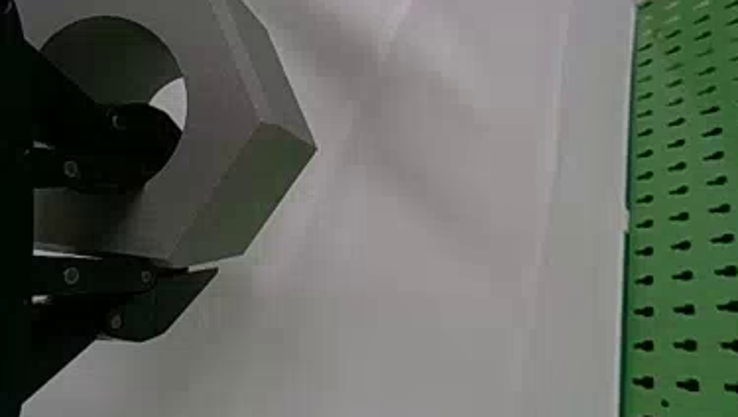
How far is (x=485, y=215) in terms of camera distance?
1.531 feet

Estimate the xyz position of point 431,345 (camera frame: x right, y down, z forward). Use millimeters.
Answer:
(57, 124, 378)

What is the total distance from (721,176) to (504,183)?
365 millimetres

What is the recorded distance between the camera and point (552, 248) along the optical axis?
525 millimetres

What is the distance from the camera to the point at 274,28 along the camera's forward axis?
37.3cm

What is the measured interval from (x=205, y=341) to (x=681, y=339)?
0.570 metres

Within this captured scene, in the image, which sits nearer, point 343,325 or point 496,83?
point 343,325

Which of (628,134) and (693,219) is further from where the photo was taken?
(628,134)

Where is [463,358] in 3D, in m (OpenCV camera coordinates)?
(0.090, 0.143, 0.395)

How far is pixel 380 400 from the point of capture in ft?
1.094

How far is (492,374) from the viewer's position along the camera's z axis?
411mm

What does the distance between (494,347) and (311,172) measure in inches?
10.04

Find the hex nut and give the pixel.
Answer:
(225,170)

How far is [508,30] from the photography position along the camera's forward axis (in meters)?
0.600

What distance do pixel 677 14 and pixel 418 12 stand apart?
2.264 feet

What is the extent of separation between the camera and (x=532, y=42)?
24.90 inches

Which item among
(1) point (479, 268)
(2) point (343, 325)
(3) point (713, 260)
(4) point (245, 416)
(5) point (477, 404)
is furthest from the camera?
(3) point (713, 260)

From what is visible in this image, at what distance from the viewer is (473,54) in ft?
1.753
